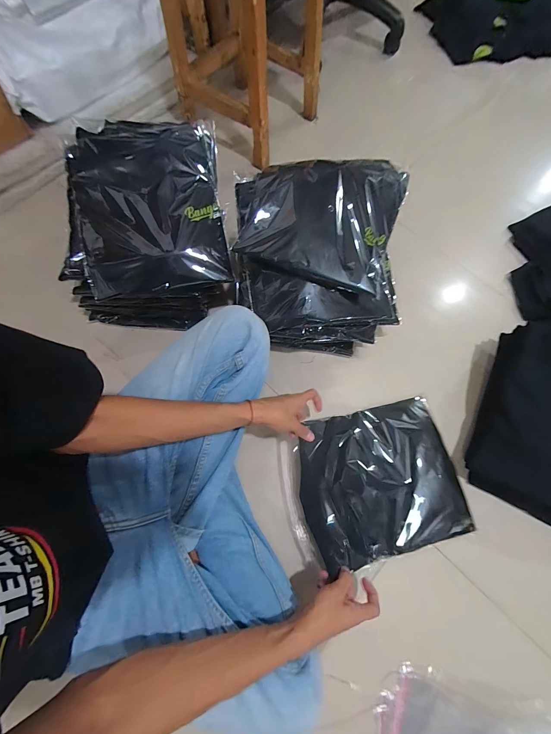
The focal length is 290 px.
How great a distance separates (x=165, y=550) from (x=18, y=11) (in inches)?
54.06

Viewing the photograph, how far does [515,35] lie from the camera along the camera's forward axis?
1.092 metres

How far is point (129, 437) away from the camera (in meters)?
0.401

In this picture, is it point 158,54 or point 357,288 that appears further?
point 158,54

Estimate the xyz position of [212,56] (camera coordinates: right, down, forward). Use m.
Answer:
(-0.175, -0.873, 0.834)

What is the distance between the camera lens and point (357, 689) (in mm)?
490

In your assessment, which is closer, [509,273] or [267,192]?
[267,192]

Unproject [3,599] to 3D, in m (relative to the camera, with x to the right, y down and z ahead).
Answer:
(-0.229, 0.196, 0.254)

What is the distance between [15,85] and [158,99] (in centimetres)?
38.4

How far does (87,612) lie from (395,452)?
56.1 centimetres

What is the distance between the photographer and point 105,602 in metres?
0.410

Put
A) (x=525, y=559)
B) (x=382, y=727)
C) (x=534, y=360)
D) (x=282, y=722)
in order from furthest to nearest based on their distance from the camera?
(x=534, y=360) → (x=525, y=559) → (x=382, y=727) → (x=282, y=722)

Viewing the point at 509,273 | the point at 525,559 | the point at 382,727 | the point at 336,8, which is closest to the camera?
the point at 382,727

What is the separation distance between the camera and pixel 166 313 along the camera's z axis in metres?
0.694

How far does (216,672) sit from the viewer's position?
35.4 centimetres

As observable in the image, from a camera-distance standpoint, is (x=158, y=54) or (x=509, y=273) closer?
(x=509, y=273)

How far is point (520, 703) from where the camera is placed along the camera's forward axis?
480 millimetres

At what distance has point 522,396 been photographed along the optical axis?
1.998 feet

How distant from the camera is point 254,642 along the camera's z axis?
385mm

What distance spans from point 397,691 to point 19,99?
156.2cm

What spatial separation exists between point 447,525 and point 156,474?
0.545m

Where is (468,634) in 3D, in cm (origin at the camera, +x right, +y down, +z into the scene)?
(34.8, 48.1, 51.9)

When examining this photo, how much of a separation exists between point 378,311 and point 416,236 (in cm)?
34.7
